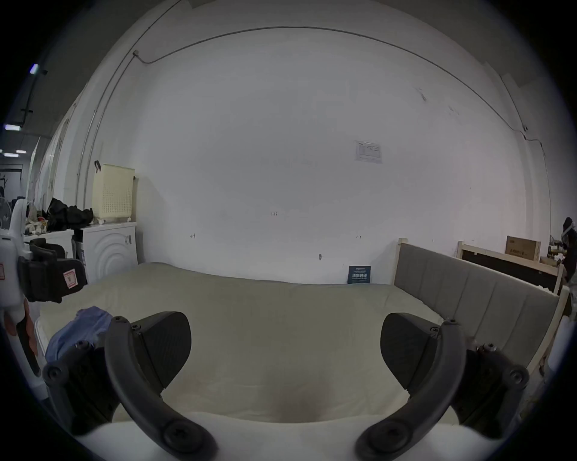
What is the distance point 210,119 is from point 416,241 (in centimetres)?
197.2

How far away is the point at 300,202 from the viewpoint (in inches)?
45.66

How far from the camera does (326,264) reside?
1.188m

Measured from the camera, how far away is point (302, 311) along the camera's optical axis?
771mm

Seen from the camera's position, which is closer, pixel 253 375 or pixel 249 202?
pixel 253 375

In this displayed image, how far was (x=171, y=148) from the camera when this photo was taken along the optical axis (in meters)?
1.149

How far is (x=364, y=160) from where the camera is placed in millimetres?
1120

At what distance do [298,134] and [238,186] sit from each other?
580mm

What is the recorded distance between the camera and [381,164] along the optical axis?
1118 mm

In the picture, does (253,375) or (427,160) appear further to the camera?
(427,160)

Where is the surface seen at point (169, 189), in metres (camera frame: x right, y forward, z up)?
(-1.006, 1.183, 0.351)

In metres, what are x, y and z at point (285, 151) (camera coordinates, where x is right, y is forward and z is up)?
(-0.026, 1.132, 0.563)

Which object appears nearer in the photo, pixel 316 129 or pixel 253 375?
pixel 253 375

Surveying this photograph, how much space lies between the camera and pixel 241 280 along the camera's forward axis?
1106 mm

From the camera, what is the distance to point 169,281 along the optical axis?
88.6 cm

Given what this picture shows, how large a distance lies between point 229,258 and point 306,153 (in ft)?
3.109

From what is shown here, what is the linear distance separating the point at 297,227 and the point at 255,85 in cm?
124.7

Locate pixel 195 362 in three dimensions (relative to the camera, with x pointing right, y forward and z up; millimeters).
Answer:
(-285, 369, -401)

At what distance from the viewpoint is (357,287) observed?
3.531 feet

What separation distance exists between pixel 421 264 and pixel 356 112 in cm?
120.4

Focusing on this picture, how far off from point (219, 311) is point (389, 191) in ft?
4.410
